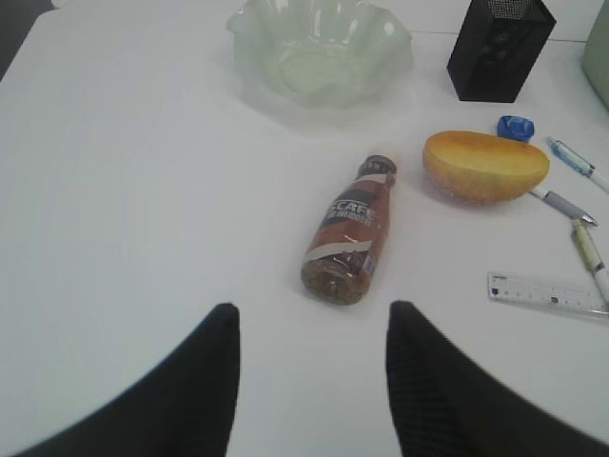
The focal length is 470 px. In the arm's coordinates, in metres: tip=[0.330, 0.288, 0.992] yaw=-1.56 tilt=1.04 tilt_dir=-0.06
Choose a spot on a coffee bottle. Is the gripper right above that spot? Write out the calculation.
Coffee bottle: pixel (349, 241)
Going straight down, the gripper lands: below the picture
Offset right in the picture: about 0.054 m
Offset up in the picture: about 0.157 m
Picture right, in the arm's axes = (cos(yaw), sin(yaw)) = (cos(-1.56), sin(-1.56)) = (0.011, -1.000)
Picture up, in the arm's axes = (-sin(yaw), cos(yaw)) = (1.000, 0.011)
Move = offset right * picture right + offset up * picture up = 0.054 * (0.011, -1.000) + 0.157 * (1.000, 0.011) = (0.158, -0.052) m
Target = tip + move = (0.330, 0.288) + (0.158, -0.052) = (0.488, 0.236) m
Length of the move = sqrt(0.158^2 + (-0.052)^2) = 0.166 m
Lined up (within 0.02 m)? 0.166 >= 0.02, so no
